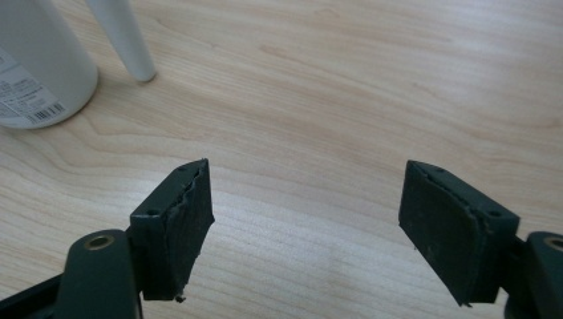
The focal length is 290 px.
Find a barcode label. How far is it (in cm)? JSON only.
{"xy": [23, 95], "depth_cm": 15.7}
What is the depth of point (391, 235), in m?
0.157
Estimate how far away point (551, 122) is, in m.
0.195
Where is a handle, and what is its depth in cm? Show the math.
Location: (125, 40)
Opposite edges: (112, 43), (138, 27)
Apparent size = sqrt((138 - 112)^2 + (43 - 27)^2) = 31 px
Physical size: about 1.9 cm
Distance from the camera = focal length * physical size / apparent size = 290 * 1.9 / 31 = 17.8 cm
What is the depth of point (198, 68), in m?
0.209
